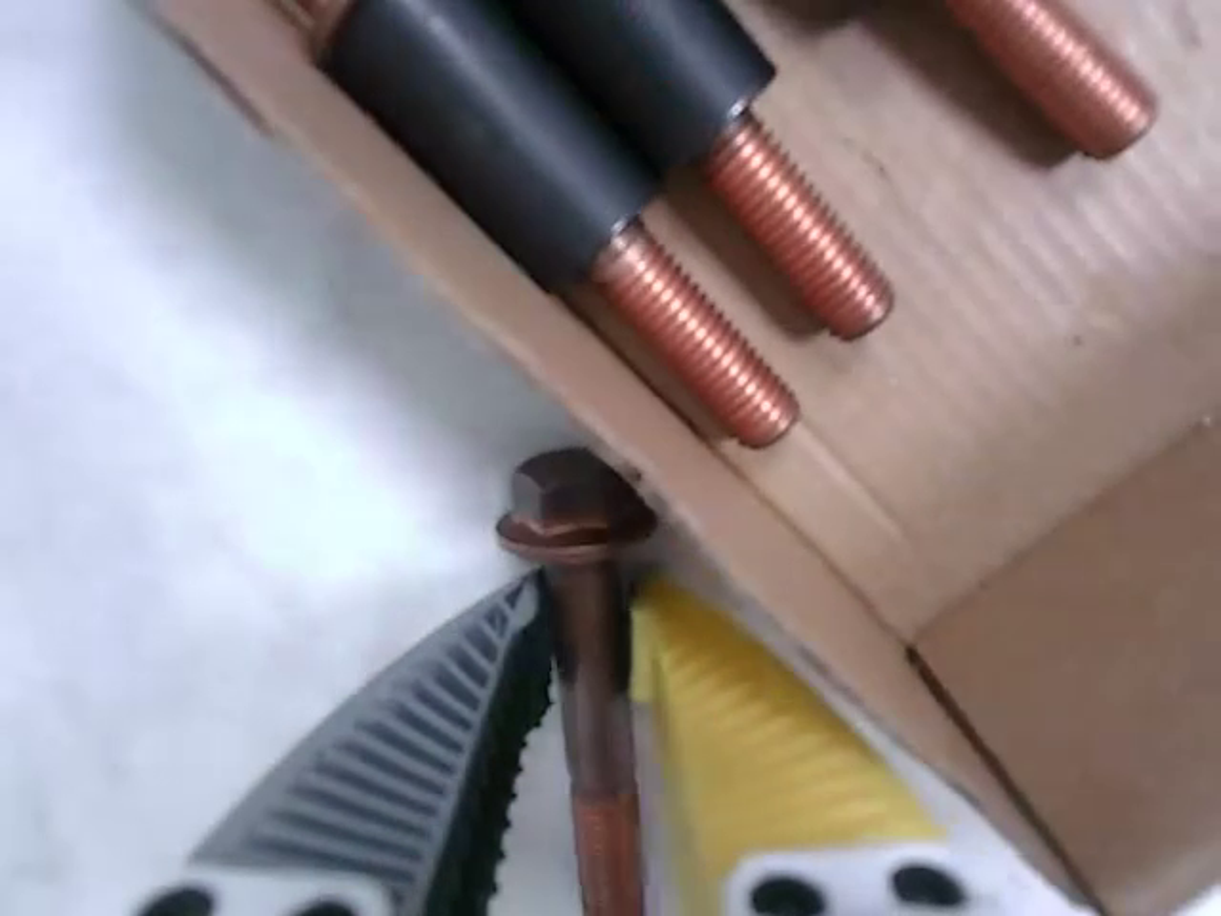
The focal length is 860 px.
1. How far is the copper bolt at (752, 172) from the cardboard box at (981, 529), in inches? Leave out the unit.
2.5
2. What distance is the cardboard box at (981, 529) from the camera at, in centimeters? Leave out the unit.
13.1
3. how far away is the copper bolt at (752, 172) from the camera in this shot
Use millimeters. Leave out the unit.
109
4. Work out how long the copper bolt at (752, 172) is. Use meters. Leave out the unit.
0.032
